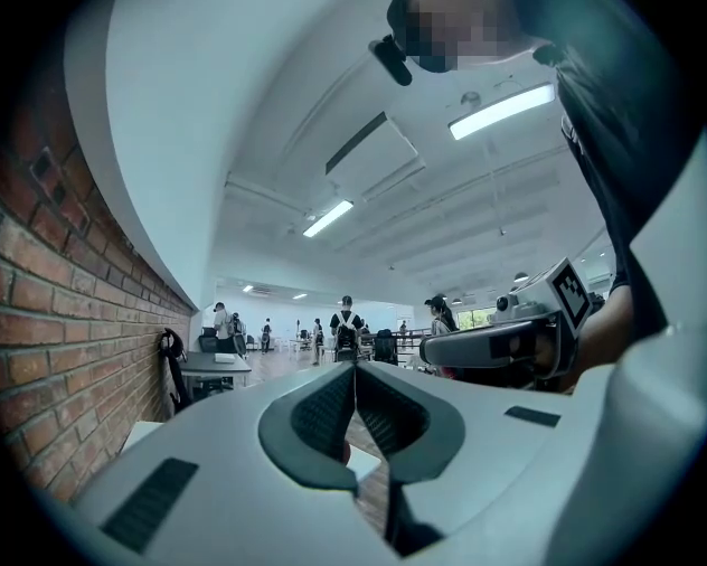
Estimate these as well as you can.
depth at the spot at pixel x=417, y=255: 193.3 inches
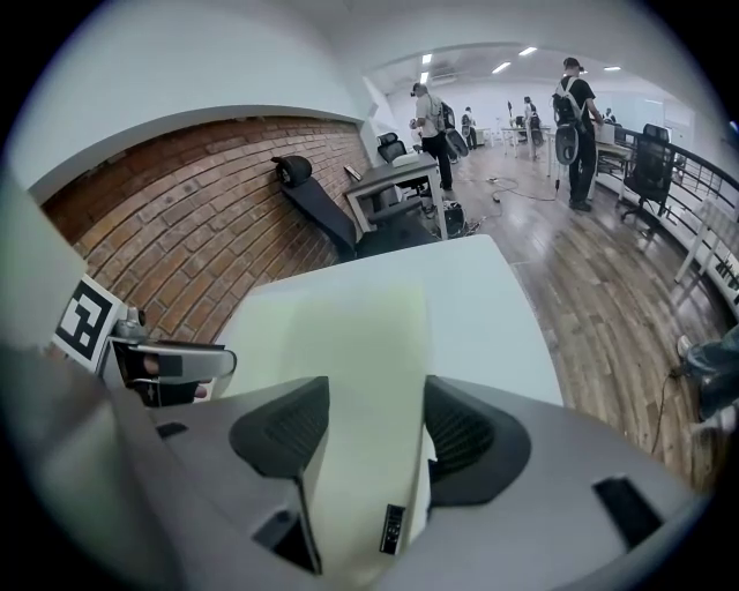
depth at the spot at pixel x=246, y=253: 24.1 inches
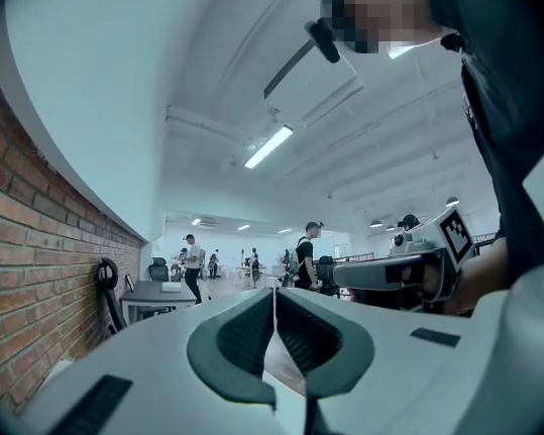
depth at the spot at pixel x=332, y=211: 211.8 inches
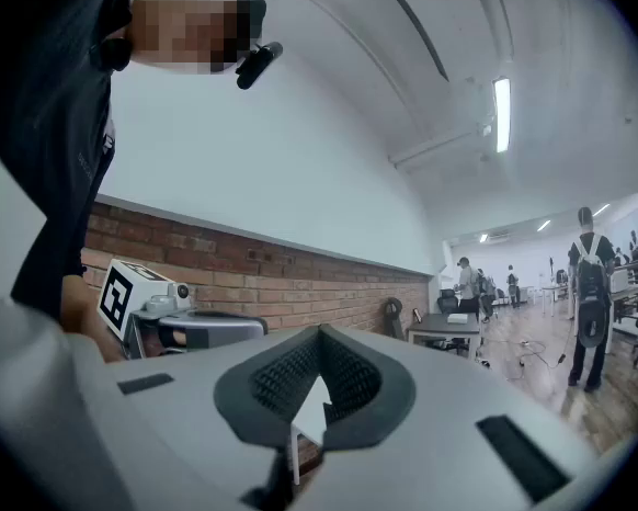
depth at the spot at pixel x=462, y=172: 88.4 inches
